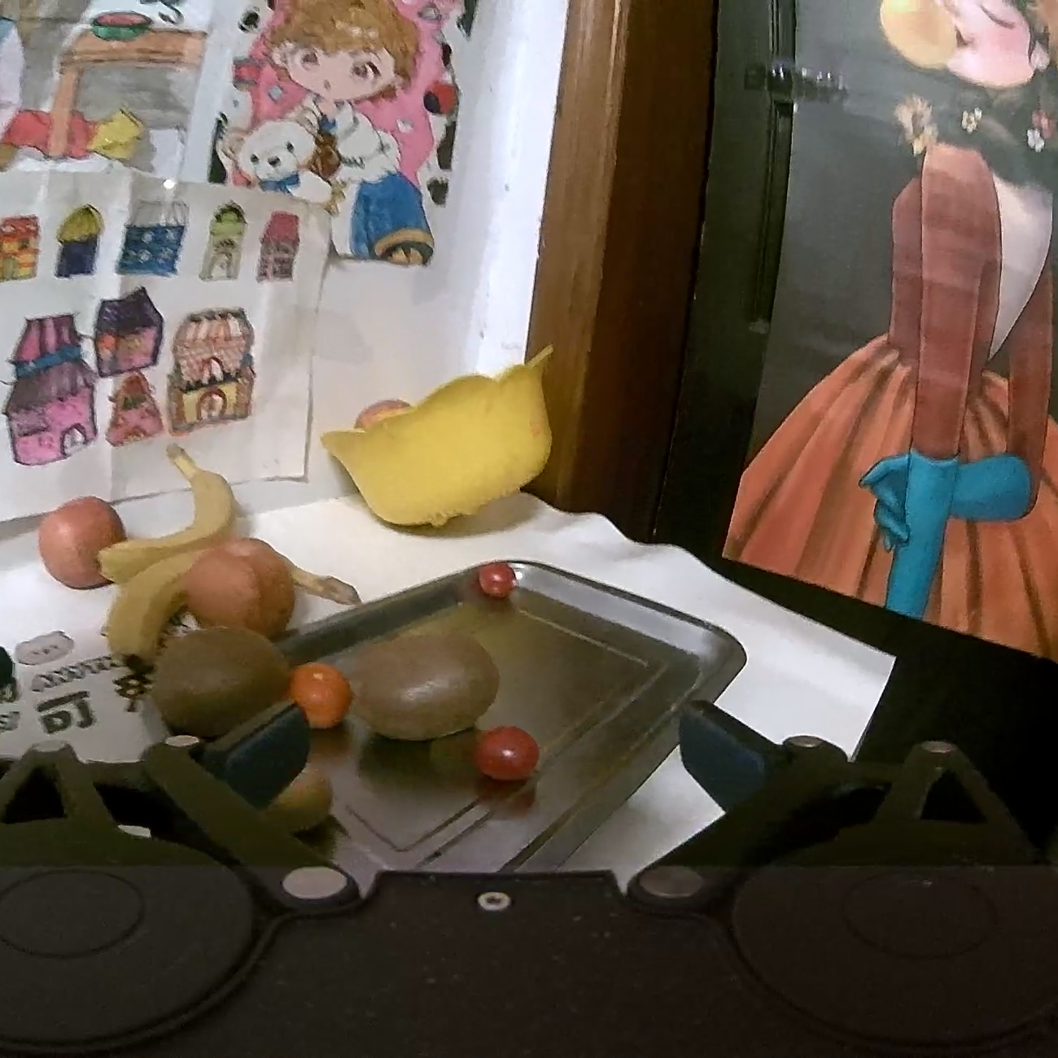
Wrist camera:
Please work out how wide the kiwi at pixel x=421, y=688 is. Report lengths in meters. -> My estimate is 0.067 m.
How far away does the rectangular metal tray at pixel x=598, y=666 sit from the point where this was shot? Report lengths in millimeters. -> Roughly 354 mm from the viewpoint.
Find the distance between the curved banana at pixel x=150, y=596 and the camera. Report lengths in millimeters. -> Somewhere near 318 mm.
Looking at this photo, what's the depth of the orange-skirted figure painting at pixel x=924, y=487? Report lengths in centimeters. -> It's roughly 63.5 cm from the lens.
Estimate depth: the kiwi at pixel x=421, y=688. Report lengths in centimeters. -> 26.1 cm.
